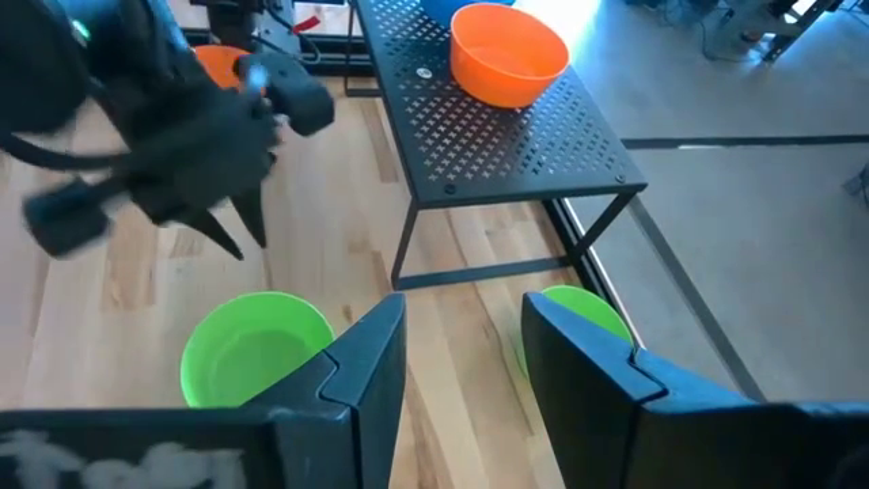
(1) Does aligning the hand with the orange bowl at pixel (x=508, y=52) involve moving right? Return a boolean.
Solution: True
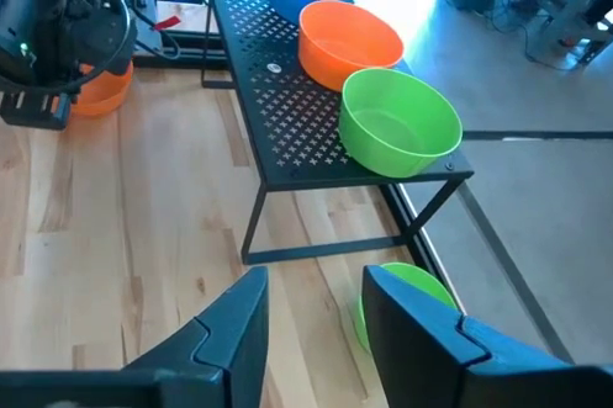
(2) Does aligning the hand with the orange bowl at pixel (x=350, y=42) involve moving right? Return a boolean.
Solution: True
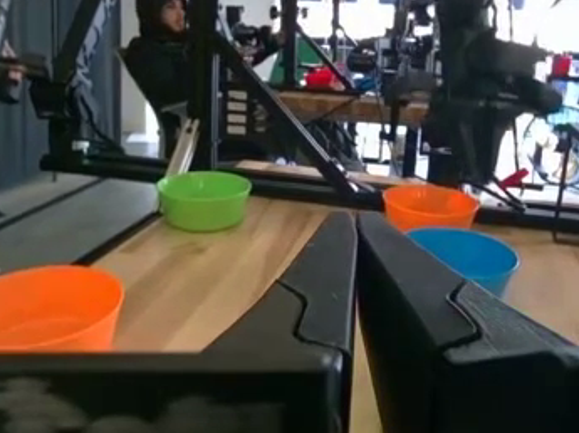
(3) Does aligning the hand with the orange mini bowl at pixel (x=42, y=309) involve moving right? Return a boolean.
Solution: False
